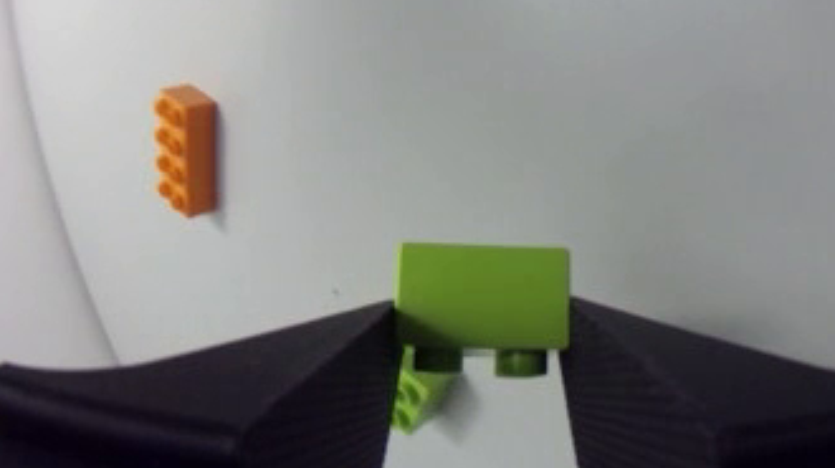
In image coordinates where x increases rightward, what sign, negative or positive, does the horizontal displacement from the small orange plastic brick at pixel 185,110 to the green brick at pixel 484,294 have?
Positive.

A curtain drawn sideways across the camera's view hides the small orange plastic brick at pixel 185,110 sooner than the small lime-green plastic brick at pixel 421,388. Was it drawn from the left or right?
Left.

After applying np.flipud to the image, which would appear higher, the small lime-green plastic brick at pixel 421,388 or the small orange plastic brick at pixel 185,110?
The small lime-green plastic brick.

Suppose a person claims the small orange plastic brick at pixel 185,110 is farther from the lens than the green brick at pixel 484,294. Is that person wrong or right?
Right.

